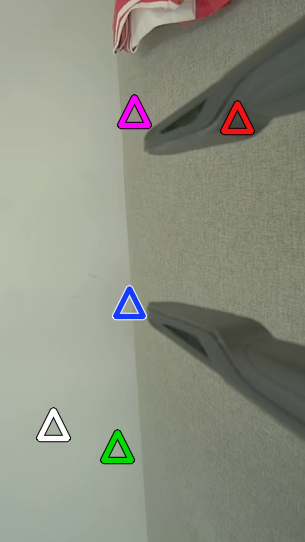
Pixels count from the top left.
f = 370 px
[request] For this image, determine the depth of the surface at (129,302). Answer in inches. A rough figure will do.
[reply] 29
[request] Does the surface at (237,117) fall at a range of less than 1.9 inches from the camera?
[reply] no
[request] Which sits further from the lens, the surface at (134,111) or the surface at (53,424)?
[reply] surface at (53,424)
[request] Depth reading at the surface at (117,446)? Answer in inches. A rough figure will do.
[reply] 30
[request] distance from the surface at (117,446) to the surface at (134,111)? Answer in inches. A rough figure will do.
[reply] 25
